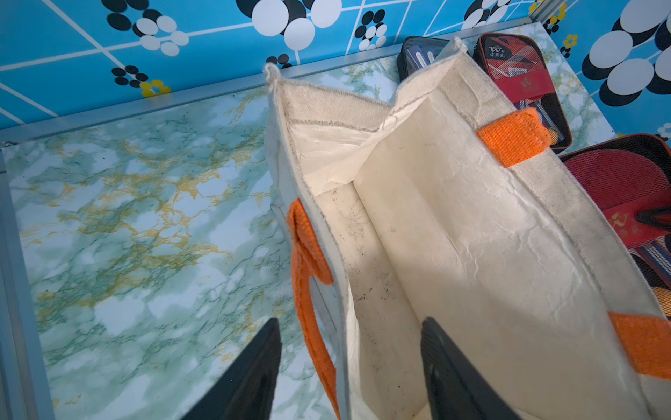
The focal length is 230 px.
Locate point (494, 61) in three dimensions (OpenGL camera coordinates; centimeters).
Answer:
(32.9, 28.2, -51.3)

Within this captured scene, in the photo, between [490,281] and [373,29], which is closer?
[490,281]

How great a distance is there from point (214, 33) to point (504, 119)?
0.373 meters

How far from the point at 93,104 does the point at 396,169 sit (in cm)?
43.5

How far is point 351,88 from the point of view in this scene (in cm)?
44.4

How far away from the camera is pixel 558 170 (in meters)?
0.161

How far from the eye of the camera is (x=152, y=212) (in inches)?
12.06

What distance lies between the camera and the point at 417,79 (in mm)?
163

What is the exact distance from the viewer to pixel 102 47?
284 millimetres

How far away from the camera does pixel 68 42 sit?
0.266 metres

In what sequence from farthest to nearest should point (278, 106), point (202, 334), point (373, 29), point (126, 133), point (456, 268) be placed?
point (373, 29) > point (126, 133) > point (202, 334) > point (456, 268) > point (278, 106)

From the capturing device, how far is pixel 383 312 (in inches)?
13.36

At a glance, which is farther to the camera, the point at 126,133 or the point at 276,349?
the point at 126,133

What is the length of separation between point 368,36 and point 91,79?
0.435 meters

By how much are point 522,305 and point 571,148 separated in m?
0.530

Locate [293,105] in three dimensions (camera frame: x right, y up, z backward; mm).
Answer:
(-27, 46, -123)

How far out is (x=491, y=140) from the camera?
7.09 inches
